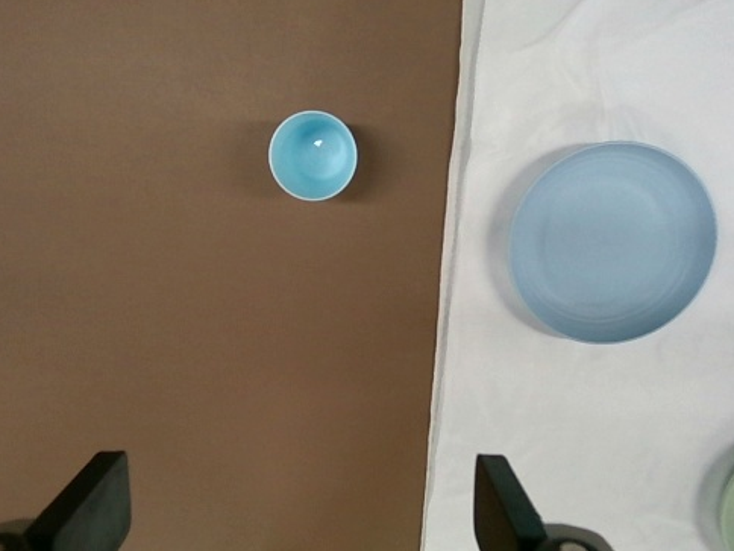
the blue cup distance along gripper axis ... 427 millimetres
